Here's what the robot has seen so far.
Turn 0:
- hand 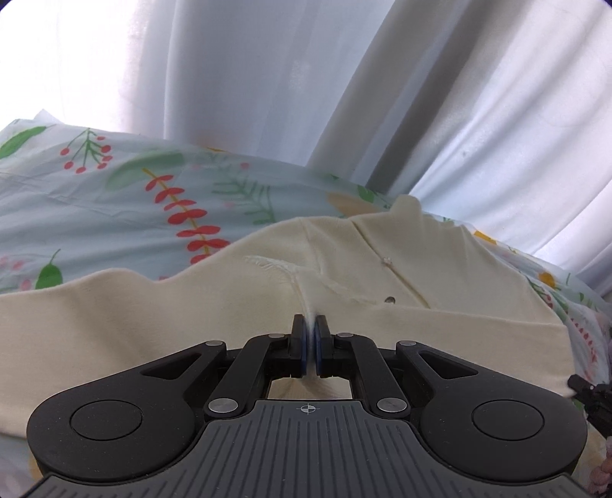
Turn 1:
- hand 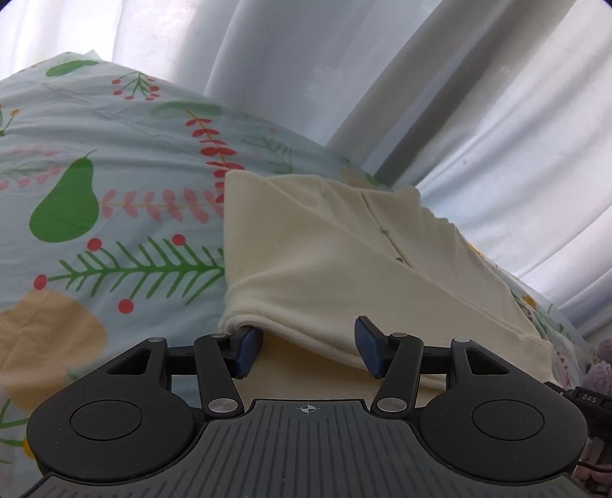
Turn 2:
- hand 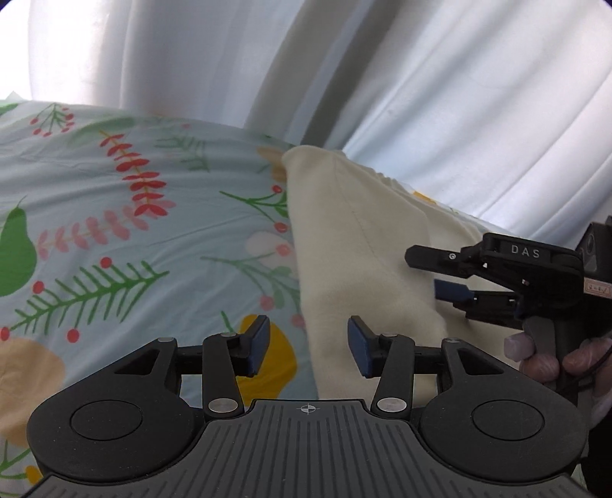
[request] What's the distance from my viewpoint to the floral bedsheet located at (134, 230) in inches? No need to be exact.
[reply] 8 in
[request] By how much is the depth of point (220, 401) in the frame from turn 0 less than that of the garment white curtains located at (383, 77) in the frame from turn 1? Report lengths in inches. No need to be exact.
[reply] 9 in
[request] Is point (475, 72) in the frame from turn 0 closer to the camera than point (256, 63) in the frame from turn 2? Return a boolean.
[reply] True
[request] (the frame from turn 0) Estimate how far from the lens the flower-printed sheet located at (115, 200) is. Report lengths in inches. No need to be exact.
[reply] 8 in
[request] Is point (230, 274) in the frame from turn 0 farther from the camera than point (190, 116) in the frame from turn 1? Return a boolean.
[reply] False
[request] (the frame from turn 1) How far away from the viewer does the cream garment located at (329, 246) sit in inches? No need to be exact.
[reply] 8 in
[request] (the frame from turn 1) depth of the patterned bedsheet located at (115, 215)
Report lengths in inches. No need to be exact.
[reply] 7 in
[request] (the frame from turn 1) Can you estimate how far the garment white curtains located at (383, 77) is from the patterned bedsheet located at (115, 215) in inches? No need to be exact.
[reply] 12 in
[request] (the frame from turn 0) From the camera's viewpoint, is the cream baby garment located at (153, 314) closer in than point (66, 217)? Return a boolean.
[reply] True
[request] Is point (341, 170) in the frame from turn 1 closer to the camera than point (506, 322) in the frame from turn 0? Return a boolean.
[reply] False
